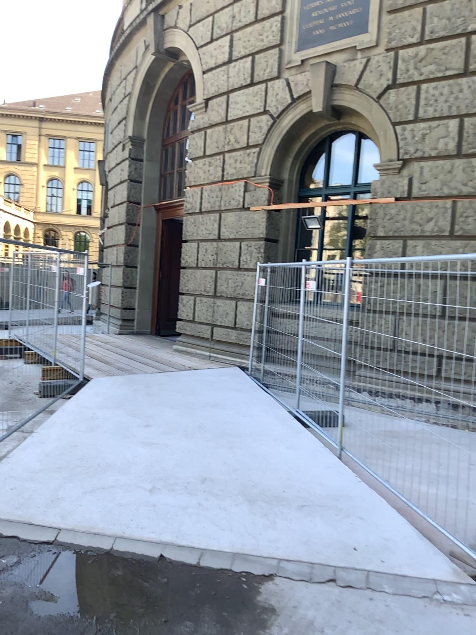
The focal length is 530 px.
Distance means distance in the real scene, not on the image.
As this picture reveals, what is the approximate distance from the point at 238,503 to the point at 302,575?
2.96ft

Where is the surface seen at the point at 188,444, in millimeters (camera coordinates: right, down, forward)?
(-457, 1254, 4957)

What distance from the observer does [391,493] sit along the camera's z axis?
14.2 feet

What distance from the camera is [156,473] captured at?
170 inches

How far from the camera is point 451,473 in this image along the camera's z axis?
15.3 ft

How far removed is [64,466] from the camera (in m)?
4.38

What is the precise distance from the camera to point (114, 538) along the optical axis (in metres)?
3.36

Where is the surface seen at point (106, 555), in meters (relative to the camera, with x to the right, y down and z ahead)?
(-0.80, 1.49, 3.21)

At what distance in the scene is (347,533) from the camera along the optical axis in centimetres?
357

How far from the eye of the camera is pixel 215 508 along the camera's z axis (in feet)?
12.6

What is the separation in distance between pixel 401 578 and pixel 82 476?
248cm

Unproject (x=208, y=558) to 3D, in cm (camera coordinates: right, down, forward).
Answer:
(-18, 152, 324)

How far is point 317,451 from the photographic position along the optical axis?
16.4 ft

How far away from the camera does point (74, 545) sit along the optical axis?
3.30 m
